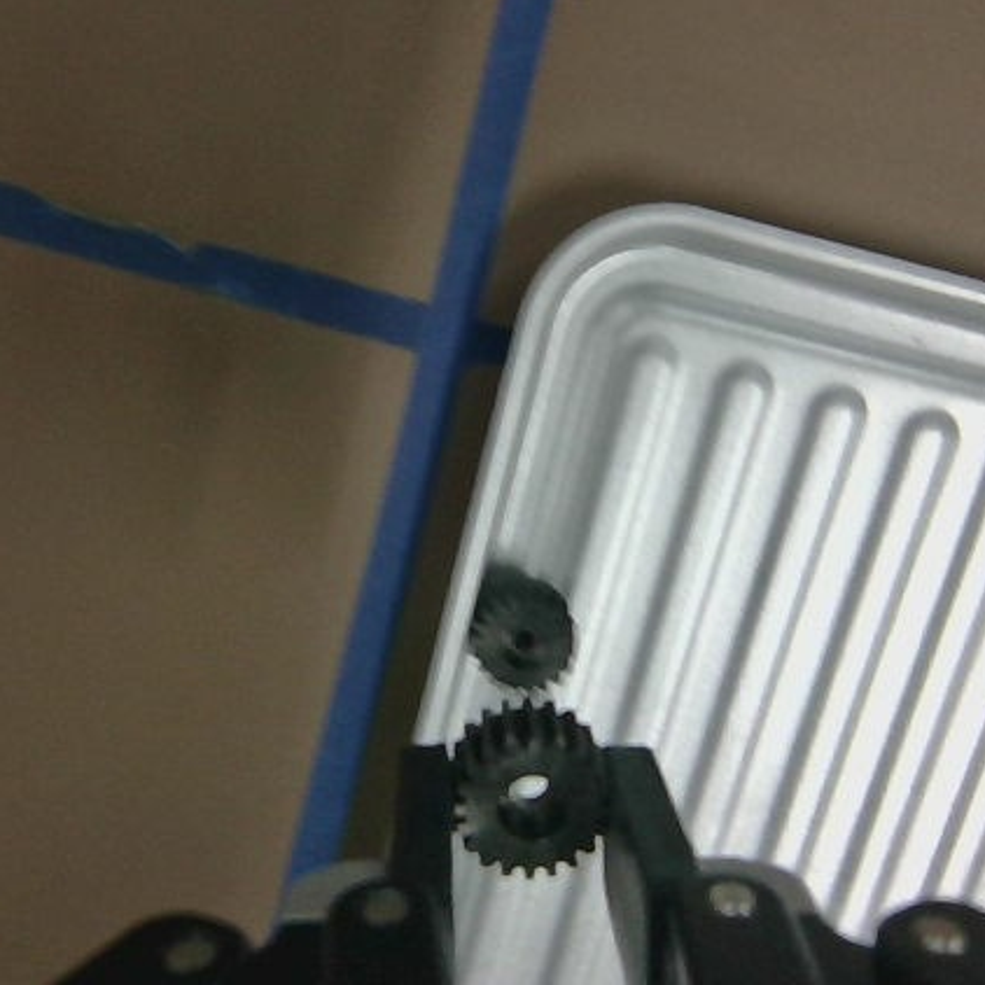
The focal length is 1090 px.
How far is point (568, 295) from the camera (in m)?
0.21
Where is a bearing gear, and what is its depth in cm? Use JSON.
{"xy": [531, 797], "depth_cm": 14.3}
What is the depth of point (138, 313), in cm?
22.1
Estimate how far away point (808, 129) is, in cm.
21.3
